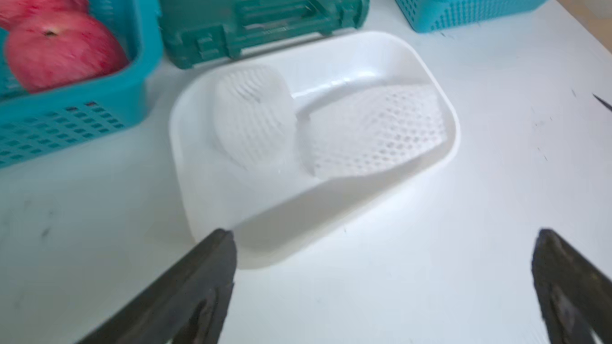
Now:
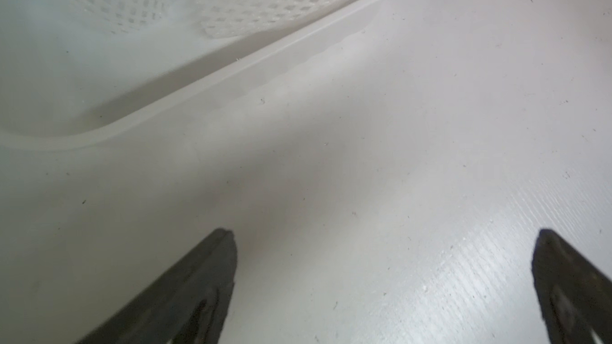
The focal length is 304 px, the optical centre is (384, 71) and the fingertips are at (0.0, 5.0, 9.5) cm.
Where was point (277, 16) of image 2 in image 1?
[365, 167]
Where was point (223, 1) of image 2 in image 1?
[330, 154]
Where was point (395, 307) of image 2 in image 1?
out of view
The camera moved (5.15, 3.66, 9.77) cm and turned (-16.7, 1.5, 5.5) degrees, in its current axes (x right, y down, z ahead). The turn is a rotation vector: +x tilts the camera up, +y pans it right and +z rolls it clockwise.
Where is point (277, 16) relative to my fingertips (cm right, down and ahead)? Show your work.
Same point in image 1: (365, 167)
Lens distortion: small
Corrected for the turn = (365, 167) rotated by (16.7, -1.5, -5.5) degrees = (363, 77)
Parallax in x = 363 − 277 = 86 px
Pixels from centre = 363 − 384 = -21 px
Depth = (focal length × move right − pixels from centre × move ahead) ÷ parallax = (304 × 5.15 − (-21) × 9.77) ÷ 86 = (1565.6 − (-205.17)) ÷ 86 = 1770.77 ÷ 86 = 20.6 cm
Right of the camera ≈ -7.3 cm
Down from the camera ≈ -3.5 cm
Offset = (right, down, depth) − fingertips = (-7.3, -3.5, 20.6) − (0.0, 5.0, 9.5) = (-7.3, -8.5, 11.1) cm
Between the fingers? no
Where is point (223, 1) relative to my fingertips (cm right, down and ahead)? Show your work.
Same point in image 1: (330, 154)
Lens distortion: small
Corrected for the turn = (330, 154) rotated by (16.7, -1.5, -5.5) degrees = (328, 69)
Parallax in x = 328 − 223 = 105 px
Pixels from centre = 328 − 384 = -56 px
Depth = (focal length × move right − pixels from centre × move ahead) ÷ parallax = (304 × 5.15 − (-56) × 9.77) ÷ 105 = (1565.6 − (-547.12)) ÷ 105 = 2112.72 ÷ 105 = 20.1 cm
Right of the camera ≈ -10.6 cm
Down from the camera ≈ -4.4 cm
Offset = (right, down, depth) − fingertips = (-10.6, -4.4, 20.1) − (0.0, 5.0, 9.5) = (-10.6, -9.4, 10.6) cm
Between the fingers? no
